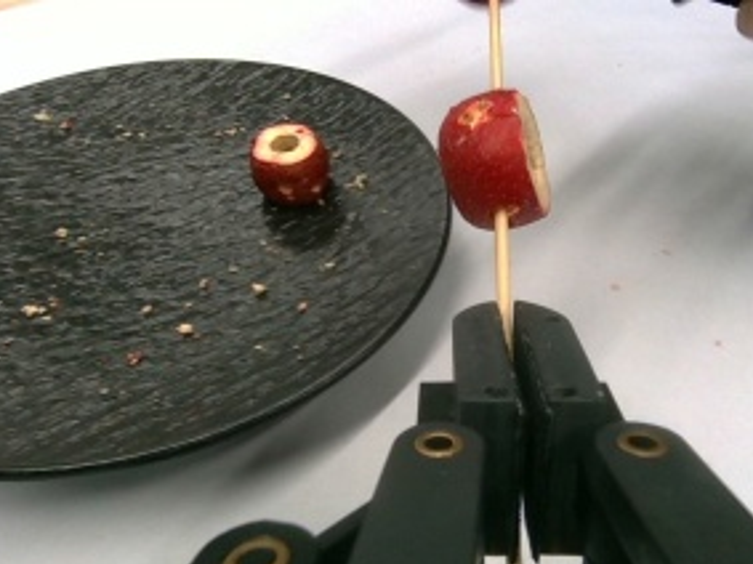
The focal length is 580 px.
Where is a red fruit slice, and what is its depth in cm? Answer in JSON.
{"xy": [288, 150], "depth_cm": 22.1}
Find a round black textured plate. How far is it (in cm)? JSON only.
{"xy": [83, 232], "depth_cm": 20.6}
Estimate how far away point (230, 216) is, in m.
0.217
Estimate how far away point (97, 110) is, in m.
0.248
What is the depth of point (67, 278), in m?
0.191
